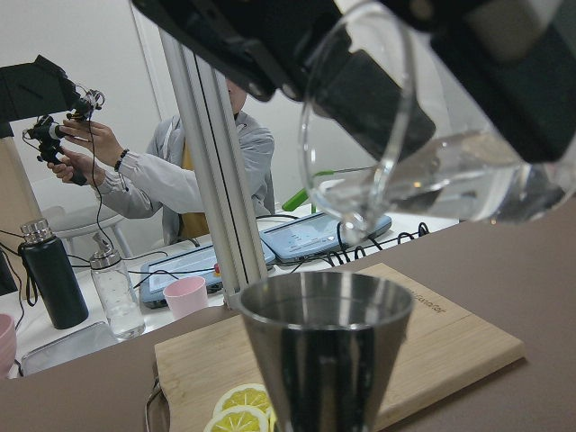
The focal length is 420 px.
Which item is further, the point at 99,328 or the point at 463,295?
the point at 99,328

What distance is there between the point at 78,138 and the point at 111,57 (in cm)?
135.3

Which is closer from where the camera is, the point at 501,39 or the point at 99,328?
the point at 501,39

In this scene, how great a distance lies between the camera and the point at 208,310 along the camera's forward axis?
23.24 inches

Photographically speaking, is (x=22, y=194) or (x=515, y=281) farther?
(x=22, y=194)

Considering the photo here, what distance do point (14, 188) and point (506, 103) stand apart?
1143 millimetres

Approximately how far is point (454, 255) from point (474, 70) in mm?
579

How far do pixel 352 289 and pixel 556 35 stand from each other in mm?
133

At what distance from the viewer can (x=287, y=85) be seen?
151 millimetres

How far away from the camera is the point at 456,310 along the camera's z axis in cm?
46.3

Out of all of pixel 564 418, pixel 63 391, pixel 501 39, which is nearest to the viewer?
pixel 501 39

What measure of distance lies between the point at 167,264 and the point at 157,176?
0.825ft

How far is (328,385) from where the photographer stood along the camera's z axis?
196 mm

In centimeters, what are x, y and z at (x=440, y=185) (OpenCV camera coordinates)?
(4.5, -1.0, 12.3)

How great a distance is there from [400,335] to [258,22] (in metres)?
0.118

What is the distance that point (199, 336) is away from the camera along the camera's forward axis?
508 millimetres

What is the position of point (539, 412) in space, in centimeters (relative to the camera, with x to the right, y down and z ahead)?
(20.3, 15.7, 33.6)

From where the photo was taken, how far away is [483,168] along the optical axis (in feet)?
0.389

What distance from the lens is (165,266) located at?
1.015 metres

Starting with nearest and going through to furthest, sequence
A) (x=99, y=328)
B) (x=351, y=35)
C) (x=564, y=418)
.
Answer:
1. (x=351, y=35)
2. (x=564, y=418)
3. (x=99, y=328)

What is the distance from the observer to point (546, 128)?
9.8 cm

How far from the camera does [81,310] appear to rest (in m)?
0.877

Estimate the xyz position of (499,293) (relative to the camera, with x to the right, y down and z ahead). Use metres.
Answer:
(0.255, 0.092, 0.507)
